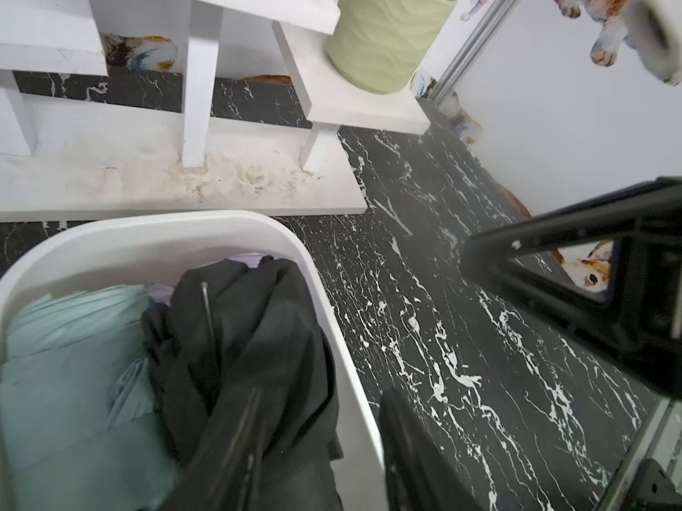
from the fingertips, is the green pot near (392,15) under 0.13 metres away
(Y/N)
N
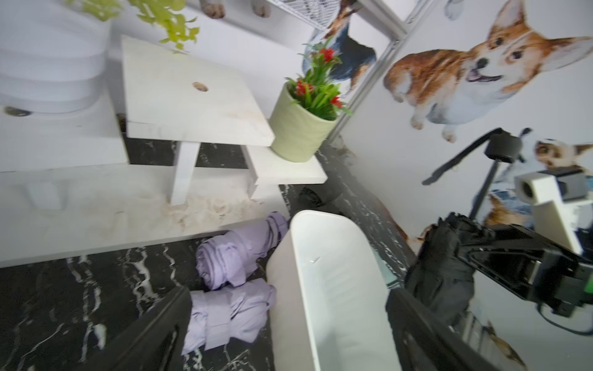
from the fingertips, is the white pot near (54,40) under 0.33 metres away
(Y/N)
Y
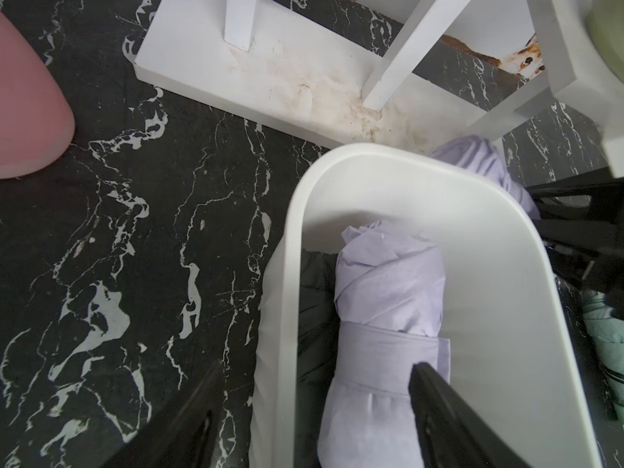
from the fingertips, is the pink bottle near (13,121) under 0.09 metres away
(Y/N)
N
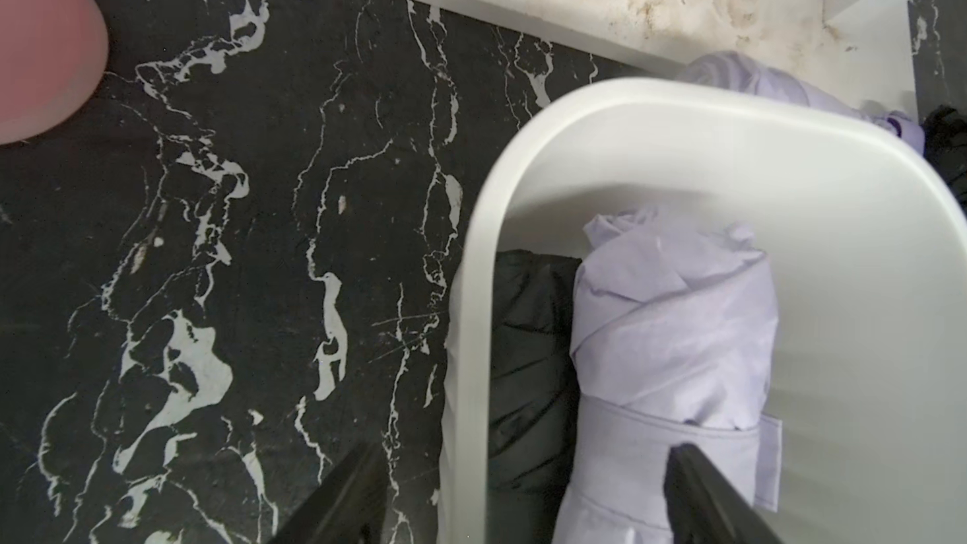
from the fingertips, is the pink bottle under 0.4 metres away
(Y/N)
Y
